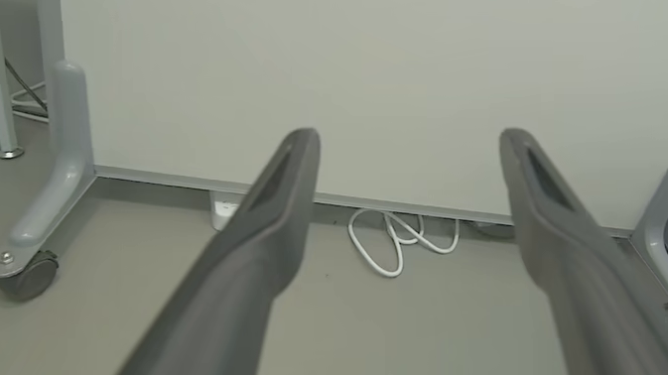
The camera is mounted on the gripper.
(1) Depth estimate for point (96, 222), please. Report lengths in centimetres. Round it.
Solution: Approx. 81 centimetres.
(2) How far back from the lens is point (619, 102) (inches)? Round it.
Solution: Approx. 26 inches.
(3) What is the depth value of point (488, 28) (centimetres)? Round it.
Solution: Approx. 62 centimetres.
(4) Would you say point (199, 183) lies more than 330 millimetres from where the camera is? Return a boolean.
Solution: True
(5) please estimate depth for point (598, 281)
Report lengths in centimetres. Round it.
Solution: Approx. 6 centimetres.
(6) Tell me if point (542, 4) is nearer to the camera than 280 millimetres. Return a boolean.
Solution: False
